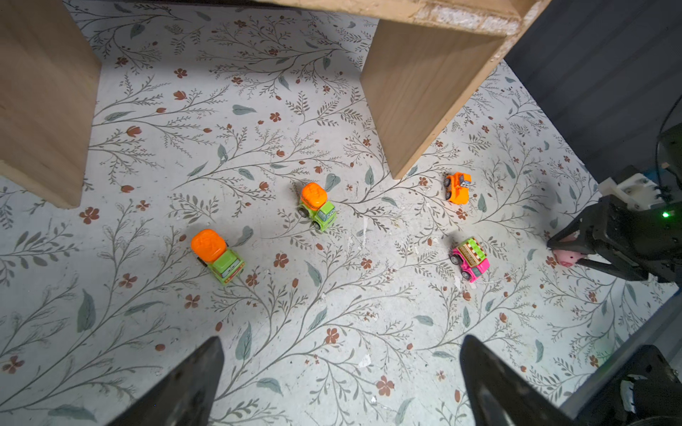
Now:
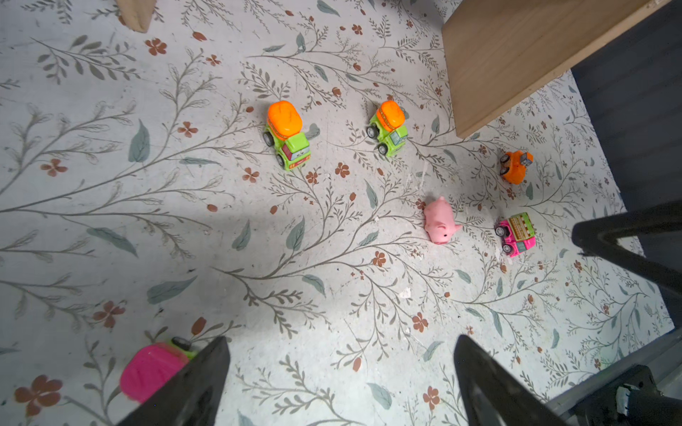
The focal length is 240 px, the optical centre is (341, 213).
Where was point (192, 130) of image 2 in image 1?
[132, 279]
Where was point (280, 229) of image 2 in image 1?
[227, 343]
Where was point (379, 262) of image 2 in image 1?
[332, 339]
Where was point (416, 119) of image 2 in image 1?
[348, 179]
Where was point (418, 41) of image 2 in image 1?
[338, 101]
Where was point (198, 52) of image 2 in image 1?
[128, 203]
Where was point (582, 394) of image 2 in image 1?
[582, 401]
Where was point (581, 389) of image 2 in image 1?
[580, 396]
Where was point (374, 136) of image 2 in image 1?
[306, 216]
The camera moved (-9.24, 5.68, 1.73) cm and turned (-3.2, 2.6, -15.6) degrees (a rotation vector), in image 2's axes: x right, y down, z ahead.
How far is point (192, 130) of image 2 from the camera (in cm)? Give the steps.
Same point in image 1: (132, 279)
Lens distortion: small
With the camera's turn undone = (132, 279) rotated by (3.2, -2.6, 15.6) degrees = (105, 206)
Parallax in x = 105 - 192 = -87 px
Pixels from centre = 105 - 341 = -236 px
Depth = (focal length * move right - pixels from centre * move ahead) / parallax = (240 * (-9.24) - (-236) * 1.73) / (-87) = (-2217.6 - (-408.28)) / (-87) = -1809.32 / (-87) = 20.8 cm
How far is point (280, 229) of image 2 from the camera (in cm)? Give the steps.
Same point in image 1: (227, 343)
Lens distortion: small, but non-square pixels can throw off triangulation
Depth by eye ≈ 21.6 cm
